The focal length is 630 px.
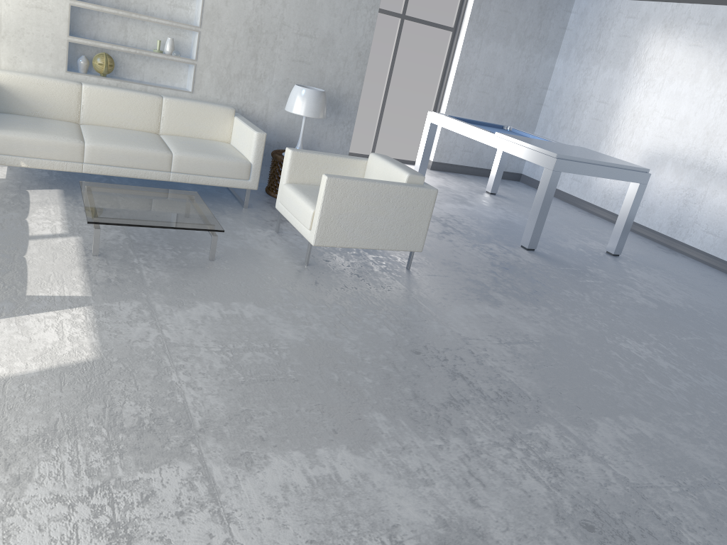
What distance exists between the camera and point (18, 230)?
3.48 metres

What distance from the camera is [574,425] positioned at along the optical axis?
280cm

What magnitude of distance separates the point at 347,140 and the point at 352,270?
85.9 inches

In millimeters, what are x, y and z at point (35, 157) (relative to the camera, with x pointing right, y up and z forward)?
(-2109, 743, 4053)

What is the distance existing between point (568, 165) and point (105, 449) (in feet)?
14.5

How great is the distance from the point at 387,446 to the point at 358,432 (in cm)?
12

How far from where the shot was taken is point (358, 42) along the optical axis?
18.2 feet

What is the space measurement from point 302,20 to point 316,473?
421 centimetres

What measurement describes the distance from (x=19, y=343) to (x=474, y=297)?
2617 mm

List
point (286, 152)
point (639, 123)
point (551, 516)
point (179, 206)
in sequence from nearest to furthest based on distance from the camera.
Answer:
point (551, 516) → point (179, 206) → point (286, 152) → point (639, 123)

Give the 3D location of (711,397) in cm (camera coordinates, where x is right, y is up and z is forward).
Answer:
(188, -68, 340)

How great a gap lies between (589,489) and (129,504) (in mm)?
1629

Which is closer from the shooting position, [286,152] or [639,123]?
[286,152]

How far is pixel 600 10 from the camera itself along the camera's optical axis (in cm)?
788

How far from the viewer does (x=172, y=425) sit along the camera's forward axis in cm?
218

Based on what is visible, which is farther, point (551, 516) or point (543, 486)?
point (543, 486)

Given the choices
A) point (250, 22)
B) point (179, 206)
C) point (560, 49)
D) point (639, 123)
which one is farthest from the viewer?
point (560, 49)

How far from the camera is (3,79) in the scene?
4.33 meters

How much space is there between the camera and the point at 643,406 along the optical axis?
3.12 meters

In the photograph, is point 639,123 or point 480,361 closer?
point 480,361

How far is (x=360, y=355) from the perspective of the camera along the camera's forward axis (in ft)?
9.77

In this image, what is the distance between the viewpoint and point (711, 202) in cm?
652

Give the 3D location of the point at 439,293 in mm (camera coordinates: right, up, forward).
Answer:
(485, -133, 4003)
